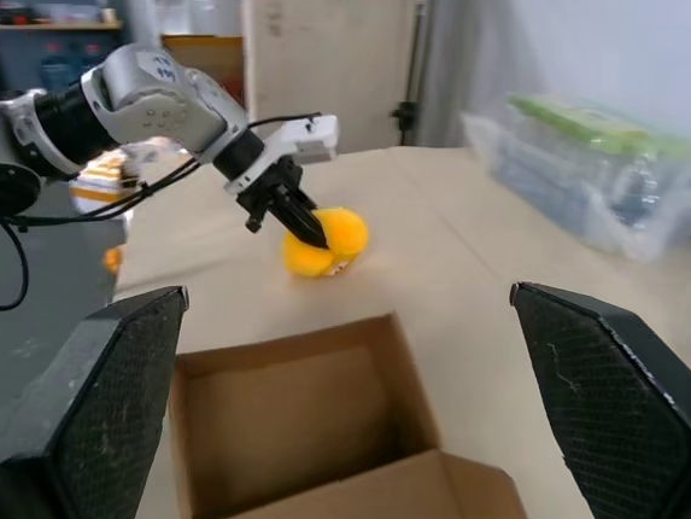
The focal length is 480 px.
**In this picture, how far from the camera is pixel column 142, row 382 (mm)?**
77 mm

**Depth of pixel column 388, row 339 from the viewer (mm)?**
335 mm

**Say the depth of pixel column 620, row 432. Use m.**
0.069 m

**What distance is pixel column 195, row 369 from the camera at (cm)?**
32.9 cm

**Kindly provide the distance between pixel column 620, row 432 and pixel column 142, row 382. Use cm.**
7.4 cm

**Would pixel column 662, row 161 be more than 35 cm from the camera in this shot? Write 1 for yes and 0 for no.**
1

